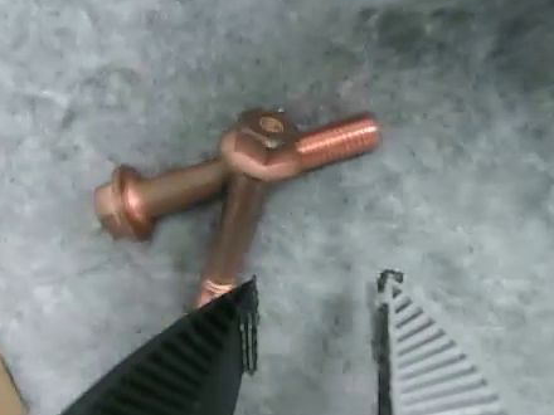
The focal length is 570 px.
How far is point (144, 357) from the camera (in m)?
0.10
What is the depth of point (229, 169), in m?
0.13
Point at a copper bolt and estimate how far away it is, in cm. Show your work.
Position in the image: (129, 204)
Opposite edges: (94, 205), (211, 197)
Apparent size = √((211 - 94)² + (205 - 197)²) = 117 px
Real size ≈ 3.0 cm
Depth = focal length · real size / apparent size = 570 · 3.0 / 117 = 14.6 cm
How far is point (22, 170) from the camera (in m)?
0.16
